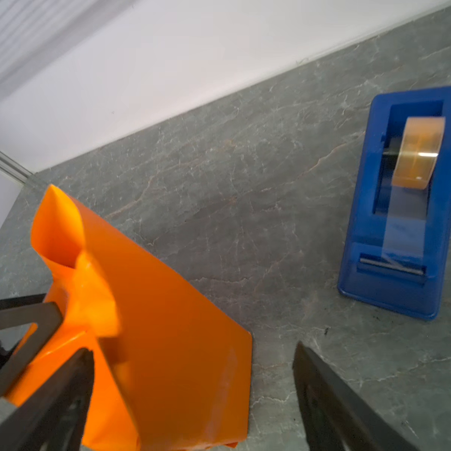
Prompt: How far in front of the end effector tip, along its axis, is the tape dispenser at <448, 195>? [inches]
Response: Approximately 3.4 in.

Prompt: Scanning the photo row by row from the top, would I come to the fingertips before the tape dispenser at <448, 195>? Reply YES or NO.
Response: NO.

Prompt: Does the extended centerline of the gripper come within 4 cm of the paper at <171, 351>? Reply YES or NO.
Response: YES

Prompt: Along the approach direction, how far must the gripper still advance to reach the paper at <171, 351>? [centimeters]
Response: It's 2.4 cm.

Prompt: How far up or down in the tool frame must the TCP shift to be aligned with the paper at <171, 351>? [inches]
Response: It's 1.1 in down.

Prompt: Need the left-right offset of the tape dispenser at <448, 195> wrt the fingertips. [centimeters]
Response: Just about 16.6 cm right.

